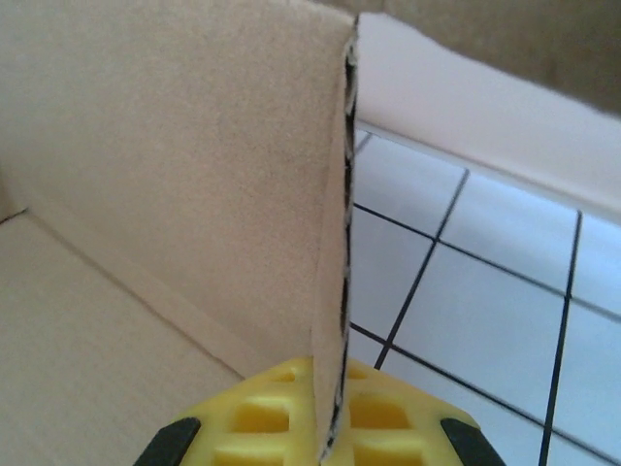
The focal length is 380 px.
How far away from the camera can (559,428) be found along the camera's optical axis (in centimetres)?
21.8

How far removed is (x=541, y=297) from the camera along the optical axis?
0.27 m

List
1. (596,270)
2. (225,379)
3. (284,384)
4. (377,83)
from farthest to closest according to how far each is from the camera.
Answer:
1. (377,83)
2. (596,270)
3. (225,379)
4. (284,384)

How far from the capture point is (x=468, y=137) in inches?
14.69

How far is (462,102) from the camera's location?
0.36m

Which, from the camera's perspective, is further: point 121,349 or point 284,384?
point 121,349

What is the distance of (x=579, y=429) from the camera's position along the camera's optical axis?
0.22m

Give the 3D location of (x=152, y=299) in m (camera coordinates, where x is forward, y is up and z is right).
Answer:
(0.236, -0.038, -0.097)

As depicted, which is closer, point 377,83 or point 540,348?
point 540,348

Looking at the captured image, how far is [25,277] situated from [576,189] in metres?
0.45

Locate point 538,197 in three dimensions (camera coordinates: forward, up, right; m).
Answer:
(0.337, 0.035, 0.202)

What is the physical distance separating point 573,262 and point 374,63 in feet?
0.82

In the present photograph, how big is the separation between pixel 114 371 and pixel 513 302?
0.27 m

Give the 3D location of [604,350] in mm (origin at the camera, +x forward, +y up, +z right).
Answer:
(249, -75, 193)

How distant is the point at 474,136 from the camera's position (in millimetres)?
370

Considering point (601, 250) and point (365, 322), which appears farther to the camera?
point (601, 250)

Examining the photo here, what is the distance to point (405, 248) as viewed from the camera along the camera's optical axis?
295 millimetres

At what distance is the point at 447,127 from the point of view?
0.38m

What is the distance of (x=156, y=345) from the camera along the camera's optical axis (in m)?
0.23

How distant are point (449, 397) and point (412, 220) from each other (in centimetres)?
13.9

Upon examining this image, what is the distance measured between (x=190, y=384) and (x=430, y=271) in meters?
0.18

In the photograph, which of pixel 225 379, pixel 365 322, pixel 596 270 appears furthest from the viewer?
pixel 596 270

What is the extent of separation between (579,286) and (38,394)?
36.0 centimetres
